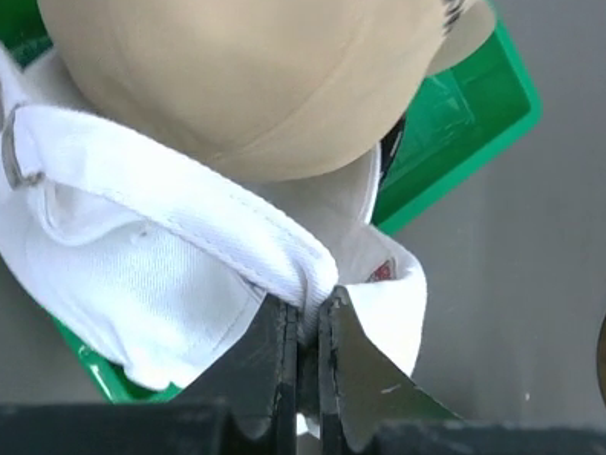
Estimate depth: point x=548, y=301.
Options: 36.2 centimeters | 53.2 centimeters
53.2 centimeters
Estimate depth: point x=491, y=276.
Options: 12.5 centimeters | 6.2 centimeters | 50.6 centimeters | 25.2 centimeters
50.6 centimeters
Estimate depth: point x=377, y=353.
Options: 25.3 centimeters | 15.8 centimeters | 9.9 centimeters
9.9 centimeters
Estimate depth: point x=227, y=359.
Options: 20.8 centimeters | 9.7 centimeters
9.7 centimeters
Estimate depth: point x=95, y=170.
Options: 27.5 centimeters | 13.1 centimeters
13.1 centimeters
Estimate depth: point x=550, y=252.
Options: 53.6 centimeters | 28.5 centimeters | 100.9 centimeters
53.6 centimeters
